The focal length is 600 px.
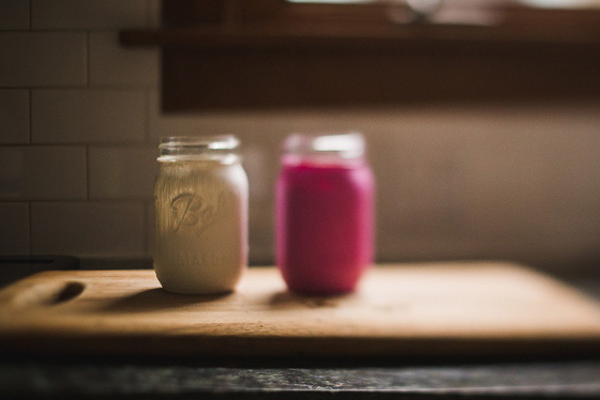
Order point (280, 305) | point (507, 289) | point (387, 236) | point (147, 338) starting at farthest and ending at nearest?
point (387, 236) → point (507, 289) → point (280, 305) → point (147, 338)

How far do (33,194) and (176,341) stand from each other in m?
0.17

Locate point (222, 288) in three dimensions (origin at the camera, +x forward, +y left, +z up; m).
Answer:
(0.59, 0.08, -0.09)

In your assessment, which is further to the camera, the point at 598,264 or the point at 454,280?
the point at 598,264

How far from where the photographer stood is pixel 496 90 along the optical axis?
2.88 feet

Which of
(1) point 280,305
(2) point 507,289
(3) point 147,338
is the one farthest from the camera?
(2) point 507,289

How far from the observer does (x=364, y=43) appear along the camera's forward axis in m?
0.83

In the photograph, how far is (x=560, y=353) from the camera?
0.53 m

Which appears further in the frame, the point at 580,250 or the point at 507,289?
the point at 580,250

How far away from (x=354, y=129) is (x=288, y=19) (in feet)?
0.60

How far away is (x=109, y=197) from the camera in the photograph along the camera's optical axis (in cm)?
55

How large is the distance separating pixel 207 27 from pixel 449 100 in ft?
1.25

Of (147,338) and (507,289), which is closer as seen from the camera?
(147,338)

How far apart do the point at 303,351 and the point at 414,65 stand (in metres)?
0.50

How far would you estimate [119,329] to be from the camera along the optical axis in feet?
1.67

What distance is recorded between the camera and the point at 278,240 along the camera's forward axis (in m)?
0.68

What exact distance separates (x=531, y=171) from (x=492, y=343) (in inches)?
18.6

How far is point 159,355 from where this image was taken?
1.65ft

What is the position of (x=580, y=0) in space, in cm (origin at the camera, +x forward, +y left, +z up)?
(92, -43, 31)

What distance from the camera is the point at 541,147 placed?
923 millimetres

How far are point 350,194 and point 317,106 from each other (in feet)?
0.74

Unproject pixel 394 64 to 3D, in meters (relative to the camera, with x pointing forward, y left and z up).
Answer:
(0.86, -0.14, 0.19)

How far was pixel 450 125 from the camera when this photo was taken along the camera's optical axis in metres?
0.90
